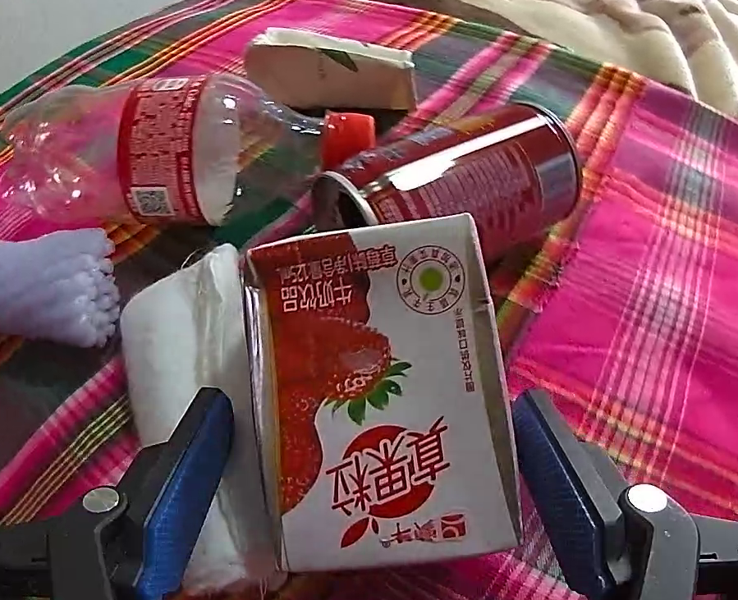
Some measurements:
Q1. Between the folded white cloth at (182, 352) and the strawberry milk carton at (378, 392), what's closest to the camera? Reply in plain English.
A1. The strawberry milk carton is nearer the lens.

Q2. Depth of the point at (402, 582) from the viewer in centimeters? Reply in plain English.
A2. 11.5 centimeters.

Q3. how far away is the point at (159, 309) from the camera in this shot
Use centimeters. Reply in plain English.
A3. Maybe 14.5 centimeters.

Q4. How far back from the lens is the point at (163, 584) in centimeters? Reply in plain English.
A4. The depth is 6.9 centimeters.

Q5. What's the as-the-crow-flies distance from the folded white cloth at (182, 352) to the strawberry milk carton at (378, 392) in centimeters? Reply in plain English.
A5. Approximately 6.4 centimeters.

